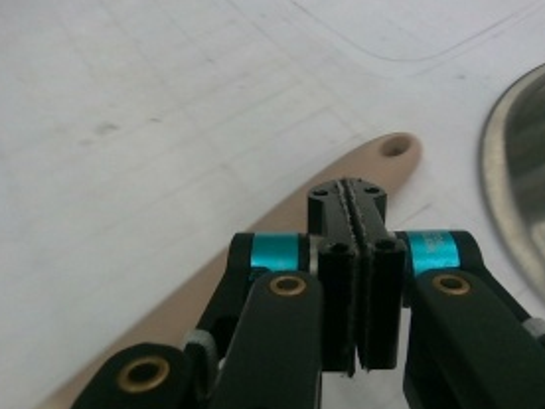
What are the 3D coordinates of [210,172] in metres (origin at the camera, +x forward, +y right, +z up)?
(0.163, -0.023, 0.012)

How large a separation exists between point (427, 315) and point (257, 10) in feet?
0.66

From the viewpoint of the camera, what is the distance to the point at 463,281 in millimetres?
63

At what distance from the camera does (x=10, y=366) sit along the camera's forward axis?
0.13 metres

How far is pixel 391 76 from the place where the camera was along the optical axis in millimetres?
182

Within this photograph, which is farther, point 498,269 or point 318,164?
point 318,164

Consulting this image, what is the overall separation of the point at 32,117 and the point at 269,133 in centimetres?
10.6

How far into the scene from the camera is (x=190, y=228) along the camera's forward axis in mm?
150

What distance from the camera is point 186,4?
0.23m

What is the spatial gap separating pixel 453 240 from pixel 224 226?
9.0 cm

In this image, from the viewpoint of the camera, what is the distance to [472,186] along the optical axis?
0.15 meters

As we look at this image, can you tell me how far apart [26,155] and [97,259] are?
6.5 centimetres

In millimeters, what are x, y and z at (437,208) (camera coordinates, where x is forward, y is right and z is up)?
(143, 56, -1)

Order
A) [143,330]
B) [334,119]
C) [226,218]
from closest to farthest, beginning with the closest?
1. [143,330]
2. [226,218]
3. [334,119]

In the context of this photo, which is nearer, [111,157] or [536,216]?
[536,216]

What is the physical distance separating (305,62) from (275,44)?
2.0 centimetres

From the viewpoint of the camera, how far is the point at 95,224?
0.510ft

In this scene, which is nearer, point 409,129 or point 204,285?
point 204,285

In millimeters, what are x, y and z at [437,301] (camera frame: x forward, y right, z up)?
(60, 24, -14)

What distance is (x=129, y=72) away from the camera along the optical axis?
203 mm

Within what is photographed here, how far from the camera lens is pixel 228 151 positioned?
168 mm

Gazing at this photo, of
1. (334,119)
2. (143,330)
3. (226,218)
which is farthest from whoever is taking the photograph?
(334,119)

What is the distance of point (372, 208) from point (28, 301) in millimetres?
117
